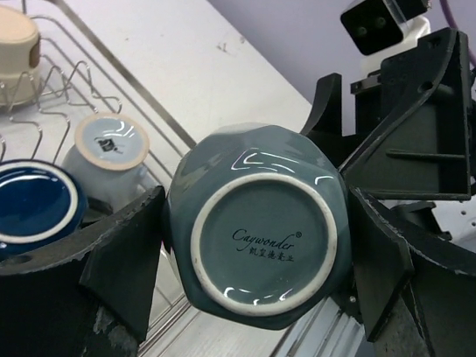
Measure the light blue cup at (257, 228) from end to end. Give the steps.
Actual span ≈ 6.8 cm
Edge pixels: (247, 124), (267, 327)
Span in the image = √((267 − 247)² + (327 − 124)²) = 204 px
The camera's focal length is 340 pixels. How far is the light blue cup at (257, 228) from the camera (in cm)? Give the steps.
Depth = focal length × actual span ÷ span in the image = 340 × 6.8 ÷ 204 = 11.3 cm
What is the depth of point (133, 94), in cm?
52.3
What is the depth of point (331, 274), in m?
0.110
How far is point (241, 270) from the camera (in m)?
0.108
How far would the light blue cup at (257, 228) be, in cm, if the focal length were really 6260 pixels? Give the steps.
Depth = focal length × actual span ÷ span in the image = 6260 × 6.8 ÷ 204 = 208.7 cm
